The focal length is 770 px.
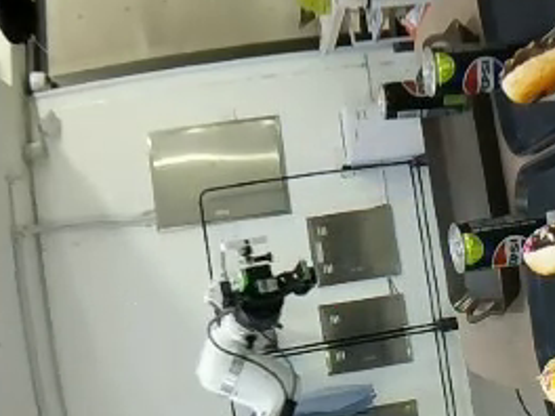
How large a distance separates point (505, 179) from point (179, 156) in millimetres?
2960

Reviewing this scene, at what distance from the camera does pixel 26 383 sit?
134.39 inches

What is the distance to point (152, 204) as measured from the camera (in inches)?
146.20

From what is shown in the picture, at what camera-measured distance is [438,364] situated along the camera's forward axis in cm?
364.1

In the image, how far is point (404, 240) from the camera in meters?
3.647

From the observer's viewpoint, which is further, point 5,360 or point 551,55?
point 5,360

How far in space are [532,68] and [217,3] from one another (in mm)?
3333

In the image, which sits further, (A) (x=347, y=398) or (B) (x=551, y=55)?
(A) (x=347, y=398)

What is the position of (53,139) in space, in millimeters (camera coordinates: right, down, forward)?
(-1125, -362, 3756)

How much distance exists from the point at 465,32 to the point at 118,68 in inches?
120.49

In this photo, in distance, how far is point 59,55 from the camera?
3762 millimetres

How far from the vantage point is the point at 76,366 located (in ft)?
12.196

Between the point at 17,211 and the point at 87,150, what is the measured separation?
0.453 metres

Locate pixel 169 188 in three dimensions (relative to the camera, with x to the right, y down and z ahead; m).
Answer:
(-0.527, -0.104, 3.707)

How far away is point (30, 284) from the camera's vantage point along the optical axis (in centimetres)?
363.6

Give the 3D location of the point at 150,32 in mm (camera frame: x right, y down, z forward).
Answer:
(-642, -878, 3742)

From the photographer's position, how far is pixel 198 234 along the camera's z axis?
369.8 centimetres

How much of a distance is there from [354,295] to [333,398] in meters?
0.524

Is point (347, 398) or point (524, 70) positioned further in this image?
point (347, 398)

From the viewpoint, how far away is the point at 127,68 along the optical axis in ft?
12.266

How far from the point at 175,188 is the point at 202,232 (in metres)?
0.252
